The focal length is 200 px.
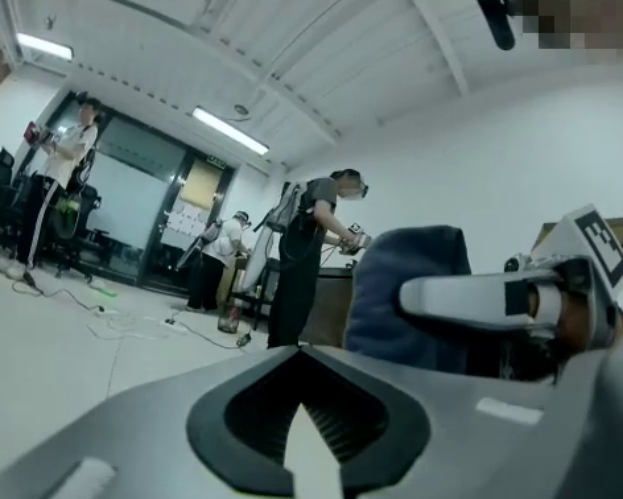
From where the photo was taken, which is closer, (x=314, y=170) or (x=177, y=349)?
(x=177, y=349)

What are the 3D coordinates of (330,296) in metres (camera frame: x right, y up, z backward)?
(0.147, -0.353, -1.479)

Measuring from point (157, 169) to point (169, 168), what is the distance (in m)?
0.20

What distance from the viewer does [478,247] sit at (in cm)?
124.6

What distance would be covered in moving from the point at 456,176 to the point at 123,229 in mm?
4076

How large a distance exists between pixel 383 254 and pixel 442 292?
0.158 ft

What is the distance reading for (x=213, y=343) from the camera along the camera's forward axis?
1176 millimetres

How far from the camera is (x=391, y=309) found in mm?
119

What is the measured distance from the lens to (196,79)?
6.402 ft

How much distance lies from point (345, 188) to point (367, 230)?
66.6cm

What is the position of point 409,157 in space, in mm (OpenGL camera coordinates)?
(1031, 948, -1884)

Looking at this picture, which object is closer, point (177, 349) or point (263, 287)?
point (177, 349)

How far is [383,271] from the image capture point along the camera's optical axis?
0.425ft

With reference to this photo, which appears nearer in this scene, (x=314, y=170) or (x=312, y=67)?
(x=312, y=67)

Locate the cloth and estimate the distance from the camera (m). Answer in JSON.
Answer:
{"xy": [379, 292], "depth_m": 0.126}

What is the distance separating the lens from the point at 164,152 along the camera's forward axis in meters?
2.64

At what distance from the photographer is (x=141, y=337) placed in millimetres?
834

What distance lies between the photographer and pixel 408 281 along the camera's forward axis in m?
0.12
